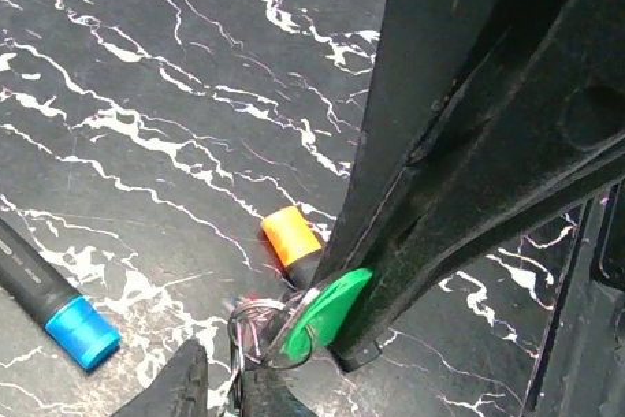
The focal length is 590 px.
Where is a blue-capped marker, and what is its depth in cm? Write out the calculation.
Location: (51, 300)
Edge pixels: (23, 306), (58, 272)
Size in the image = √((58 − 23)² + (306 − 272)²) = 49 px
Actual size ≈ 2.6 cm
Distance = focal length × actual size / size in the image = 590 × 2.6 / 49 = 31.3 cm
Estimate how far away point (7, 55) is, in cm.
38.7
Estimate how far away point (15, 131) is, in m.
0.367
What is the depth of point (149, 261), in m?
0.351
